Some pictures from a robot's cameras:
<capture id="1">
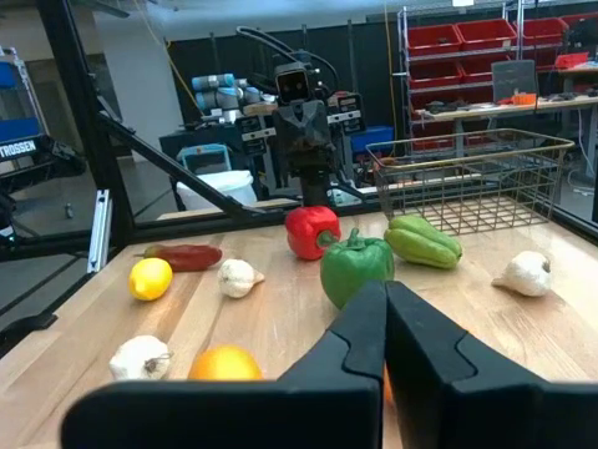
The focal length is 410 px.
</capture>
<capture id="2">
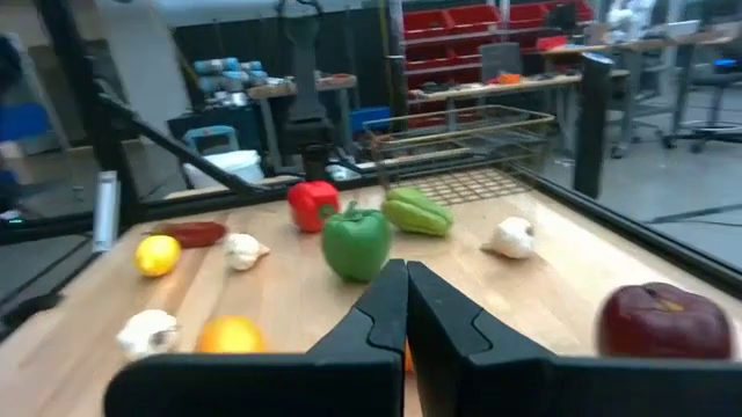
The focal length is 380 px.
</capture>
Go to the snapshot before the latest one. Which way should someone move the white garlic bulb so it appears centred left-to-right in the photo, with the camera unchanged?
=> left
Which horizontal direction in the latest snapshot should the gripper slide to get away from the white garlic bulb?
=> left
